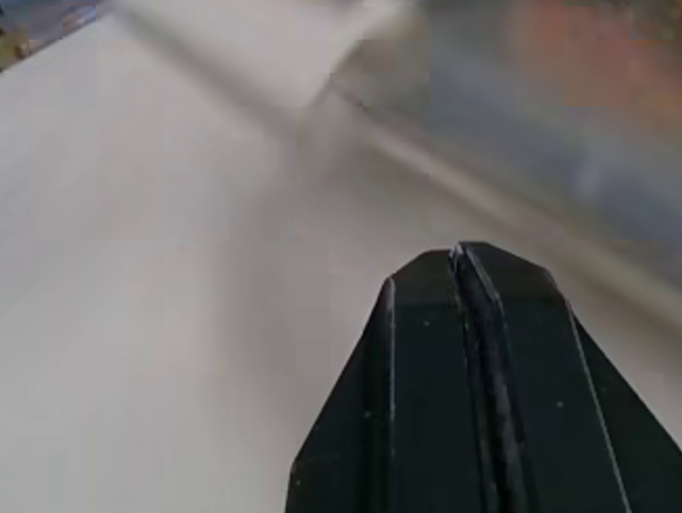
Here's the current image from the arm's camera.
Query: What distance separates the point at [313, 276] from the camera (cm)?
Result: The camera is 33.1 cm from the point at [313, 276].
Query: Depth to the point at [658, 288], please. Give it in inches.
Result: Roughly 8.8 in from the viewpoint.
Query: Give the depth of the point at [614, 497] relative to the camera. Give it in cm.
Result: Depth: 6.0 cm.
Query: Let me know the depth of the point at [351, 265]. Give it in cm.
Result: Around 32.8 cm.
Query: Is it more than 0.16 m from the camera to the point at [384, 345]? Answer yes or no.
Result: no
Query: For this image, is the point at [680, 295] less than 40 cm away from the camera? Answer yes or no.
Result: yes
